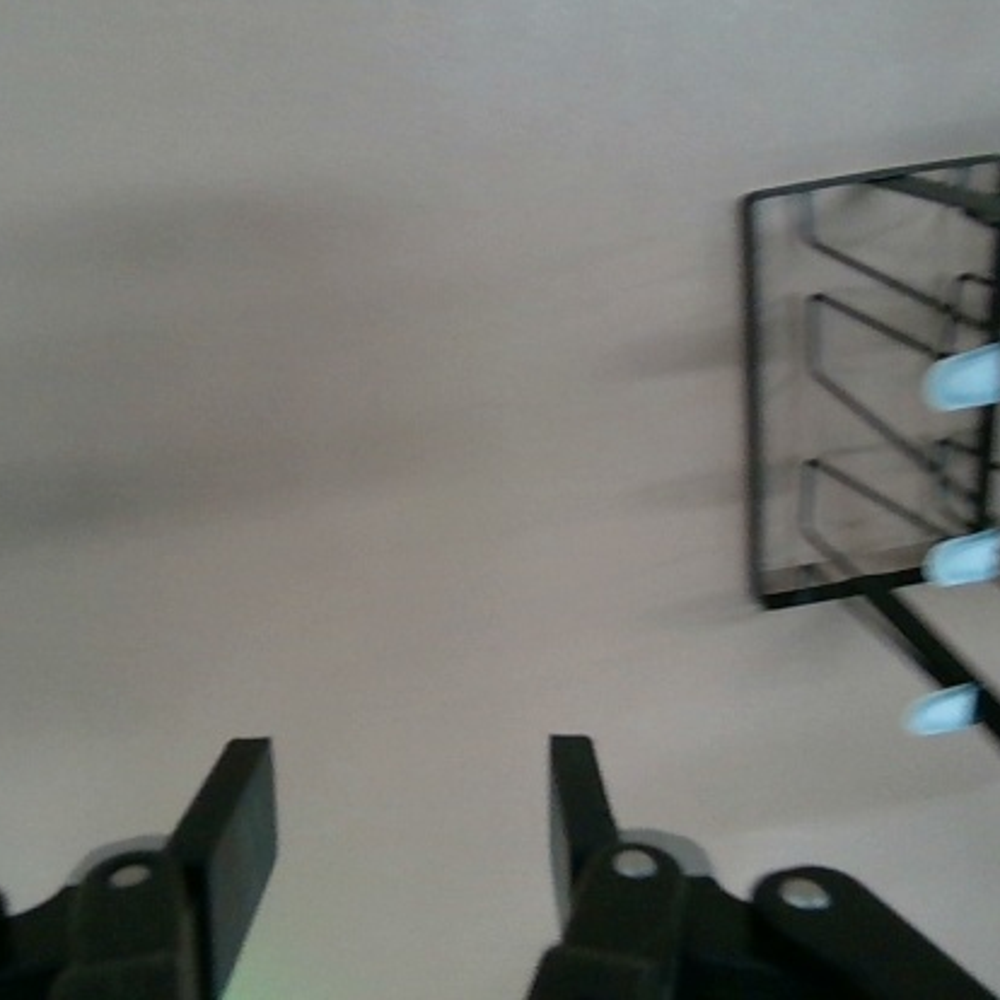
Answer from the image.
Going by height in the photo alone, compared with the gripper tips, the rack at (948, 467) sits higher.
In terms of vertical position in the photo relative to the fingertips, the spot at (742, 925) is further down.
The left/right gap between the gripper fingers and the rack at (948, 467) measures 26.5cm right.
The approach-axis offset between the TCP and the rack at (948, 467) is 33.7cm.
